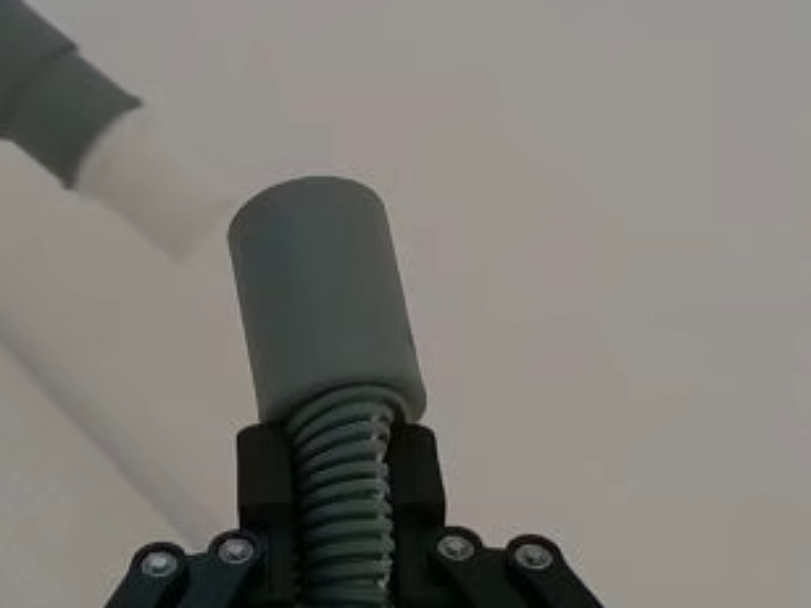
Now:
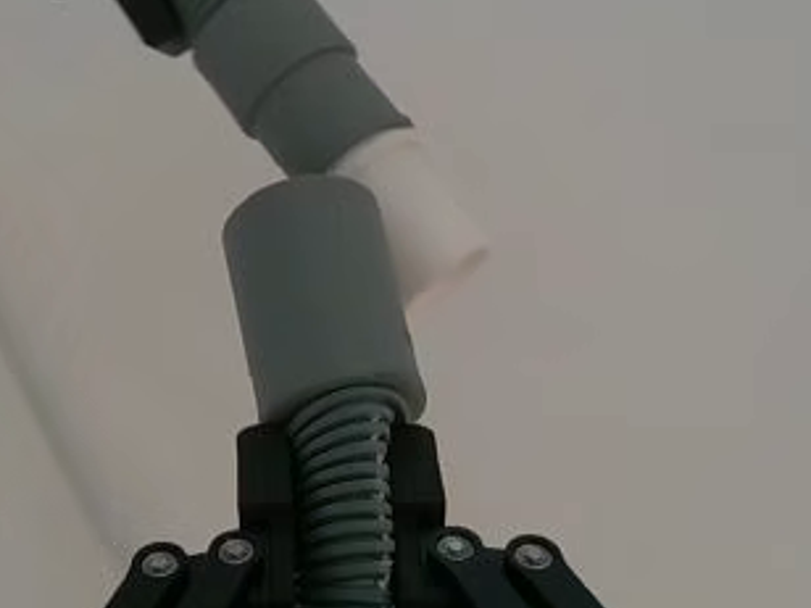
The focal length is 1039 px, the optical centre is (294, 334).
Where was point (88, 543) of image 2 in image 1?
[69, 473]
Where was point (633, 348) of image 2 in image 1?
[558, 136]
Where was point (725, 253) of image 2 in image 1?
[627, 17]
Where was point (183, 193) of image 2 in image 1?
hidden
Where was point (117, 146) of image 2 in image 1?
out of view
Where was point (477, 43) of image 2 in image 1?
out of view
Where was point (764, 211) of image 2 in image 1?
out of view
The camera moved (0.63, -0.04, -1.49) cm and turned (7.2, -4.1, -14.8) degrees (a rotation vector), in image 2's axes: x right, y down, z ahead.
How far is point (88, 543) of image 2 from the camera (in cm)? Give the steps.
In image 1: (69, 473)
Lens distortion: small
Without the rotation = (69, 473) rotated by (-7.2, 4.1, 14.8) degrees = (96, 551)
Disparity in x = 96 − 88 = 8 px, too small to triangulate
Estimated depth ≈ 41.3 cm
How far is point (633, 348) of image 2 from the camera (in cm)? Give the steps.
In image 1: (558, 136)
Lens distortion: small
Without the rotation = (558, 136) rotated by (-7.2, 4.1, 14.8) degrees = (660, 348)
Disparity in x = 660 − 633 = 27 px
Pixels from centre = 660 − 294 = 366 px
Depth = (focal length × move right − pixels from centre × move ahead) ÷ disparity = (1039 × 0.63 − 366 × (-1.49)) ÷ 27 = (654.57 − (-545.34)) ÷ 27 = 1199.91 ÷ 27 = 44.4 cm
